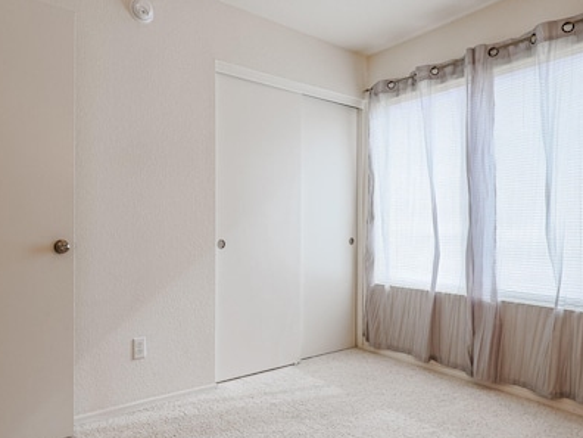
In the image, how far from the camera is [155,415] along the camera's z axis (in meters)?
2.24

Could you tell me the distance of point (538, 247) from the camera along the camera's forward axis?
8.91ft

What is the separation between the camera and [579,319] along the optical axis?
8.32ft

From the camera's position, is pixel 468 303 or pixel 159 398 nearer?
pixel 159 398

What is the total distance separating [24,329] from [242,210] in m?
1.54

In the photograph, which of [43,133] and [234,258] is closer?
[43,133]

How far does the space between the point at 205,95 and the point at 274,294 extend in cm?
148

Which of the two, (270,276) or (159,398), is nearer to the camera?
(159,398)

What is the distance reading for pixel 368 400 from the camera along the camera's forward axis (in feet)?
8.56

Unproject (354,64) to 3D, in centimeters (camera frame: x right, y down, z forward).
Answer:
(50, -130, 370)

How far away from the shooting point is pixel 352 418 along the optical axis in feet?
7.72

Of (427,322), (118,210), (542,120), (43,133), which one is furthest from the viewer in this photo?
(427,322)

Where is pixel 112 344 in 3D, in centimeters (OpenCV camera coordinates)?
(-99, 69, 219)

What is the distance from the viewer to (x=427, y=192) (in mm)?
3266

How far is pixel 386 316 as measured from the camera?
351cm

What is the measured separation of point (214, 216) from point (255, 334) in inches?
36.2

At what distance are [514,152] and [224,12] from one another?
2030 millimetres

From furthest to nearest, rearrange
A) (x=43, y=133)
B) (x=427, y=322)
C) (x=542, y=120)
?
(x=427, y=322), (x=542, y=120), (x=43, y=133)

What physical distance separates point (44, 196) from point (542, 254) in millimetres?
2774

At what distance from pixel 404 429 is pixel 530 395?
0.99 metres

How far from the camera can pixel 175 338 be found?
8.09 ft

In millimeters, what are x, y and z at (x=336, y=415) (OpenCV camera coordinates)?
(239, 1101, 2380)

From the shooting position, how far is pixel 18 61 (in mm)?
1798
